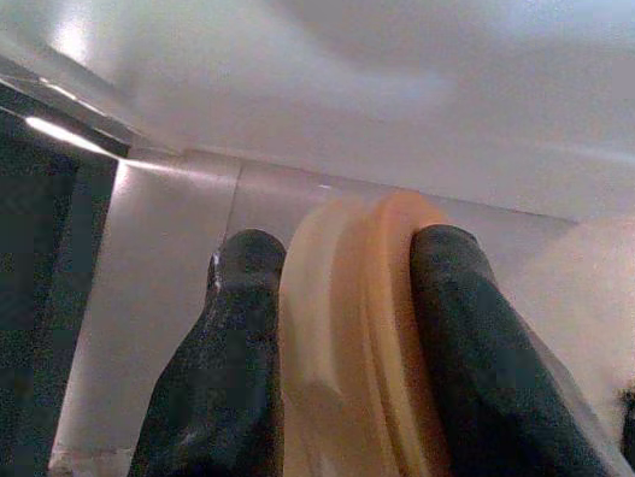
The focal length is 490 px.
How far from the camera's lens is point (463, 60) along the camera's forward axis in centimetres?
22.5

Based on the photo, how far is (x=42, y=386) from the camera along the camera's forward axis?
659 millimetres

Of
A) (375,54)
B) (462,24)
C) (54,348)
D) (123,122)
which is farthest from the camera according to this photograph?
(54,348)

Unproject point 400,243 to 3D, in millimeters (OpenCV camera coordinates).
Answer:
(14, 1, 82)

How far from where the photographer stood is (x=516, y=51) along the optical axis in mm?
206

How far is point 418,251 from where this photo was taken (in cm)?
7.6

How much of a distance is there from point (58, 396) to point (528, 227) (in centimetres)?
66.6

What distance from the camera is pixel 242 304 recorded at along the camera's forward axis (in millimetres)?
66

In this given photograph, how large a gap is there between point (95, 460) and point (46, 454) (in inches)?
2.71

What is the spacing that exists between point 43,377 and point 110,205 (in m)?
0.25

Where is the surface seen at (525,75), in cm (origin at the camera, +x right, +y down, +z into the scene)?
(9.6, -7.5, 22.6)

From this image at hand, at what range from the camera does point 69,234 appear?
64.6cm

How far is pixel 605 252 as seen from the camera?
1.979 feet

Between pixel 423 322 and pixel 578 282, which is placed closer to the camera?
pixel 423 322

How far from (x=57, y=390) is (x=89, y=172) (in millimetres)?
304

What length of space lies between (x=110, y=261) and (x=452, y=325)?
70.0 centimetres

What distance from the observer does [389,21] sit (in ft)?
0.67

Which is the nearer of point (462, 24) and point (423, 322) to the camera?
point (423, 322)

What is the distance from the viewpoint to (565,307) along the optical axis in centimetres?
60.6

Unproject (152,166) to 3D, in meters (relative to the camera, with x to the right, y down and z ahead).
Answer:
(-0.234, -0.102, 0.691)

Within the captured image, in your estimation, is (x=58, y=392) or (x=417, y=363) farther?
(x=58, y=392)

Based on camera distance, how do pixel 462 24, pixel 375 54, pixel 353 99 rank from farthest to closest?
pixel 353 99 → pixel 375 54 → pixel 462 24

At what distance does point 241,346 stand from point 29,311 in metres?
0.66
